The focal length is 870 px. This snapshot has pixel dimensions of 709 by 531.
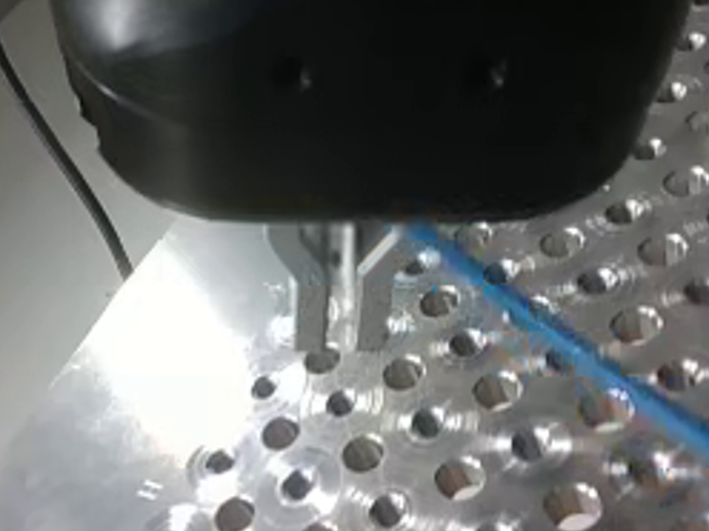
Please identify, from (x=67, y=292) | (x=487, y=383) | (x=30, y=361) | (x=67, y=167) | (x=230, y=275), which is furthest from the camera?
(x=67, y=292)

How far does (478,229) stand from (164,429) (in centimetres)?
8.4

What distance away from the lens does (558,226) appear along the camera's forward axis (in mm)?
194

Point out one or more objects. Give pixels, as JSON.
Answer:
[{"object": "cable", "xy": [576, 349]}]

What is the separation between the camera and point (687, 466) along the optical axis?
146 mm

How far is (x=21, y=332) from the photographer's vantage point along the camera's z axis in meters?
1.373

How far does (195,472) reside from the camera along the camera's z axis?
17.9cm

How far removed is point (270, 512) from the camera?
0.166 m

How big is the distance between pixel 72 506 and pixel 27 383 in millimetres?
1184

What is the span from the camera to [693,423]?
0.497ft

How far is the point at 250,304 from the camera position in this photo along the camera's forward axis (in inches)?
8.31

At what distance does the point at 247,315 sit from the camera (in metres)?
0.209

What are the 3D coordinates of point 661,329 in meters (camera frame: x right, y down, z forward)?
(0.056, 0.012, 0.167)

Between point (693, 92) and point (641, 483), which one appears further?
point (693, 92)

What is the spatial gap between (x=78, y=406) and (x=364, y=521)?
0.275ft

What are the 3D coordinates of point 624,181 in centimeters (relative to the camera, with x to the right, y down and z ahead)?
(5.9, -1.8, 19.7)

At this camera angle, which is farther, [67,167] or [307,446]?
[67,167]

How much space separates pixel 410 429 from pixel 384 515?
0.018 m
